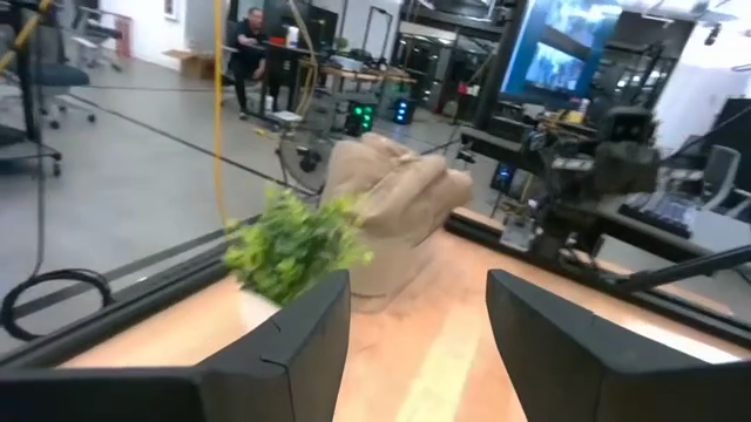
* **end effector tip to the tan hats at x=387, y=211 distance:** 0.364 m
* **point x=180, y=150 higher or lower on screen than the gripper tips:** higher
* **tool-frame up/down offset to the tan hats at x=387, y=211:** down: 0.102 m
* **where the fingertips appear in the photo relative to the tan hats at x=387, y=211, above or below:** below
